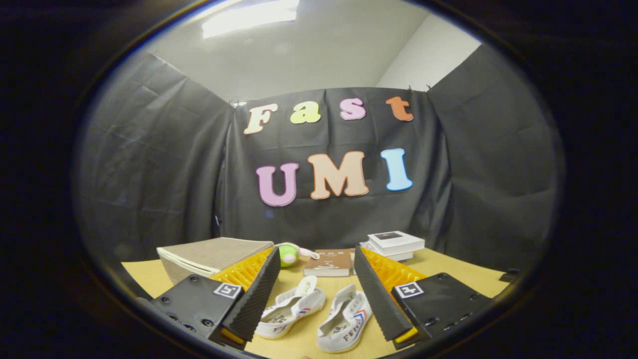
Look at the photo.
**Question:** What distance is the spot at pixel <326, 287> from the camera at?
**Answer:** 40.4 cm

**Question:** What's the spatial distance between the spot at pixel <369, 104> and the spot at pixel <252, 240>?
**Answer:** 132.1 cm

**Question:** depth of the spot at pixel <426, 273>
**Answer:** 36.2 cm

**Question:** Can you tell how far the spot at pixel <331, 187> is from the camera?
**Answer:** 94.5 cm

**Question:** Depth of the spot at pixel <371, 109> from the viewer?
**Answer:** 98.8 cm

**Question:** the camera and the spot at pixel <301, 172> less than 200 cm apart?
**Answer:** Yes

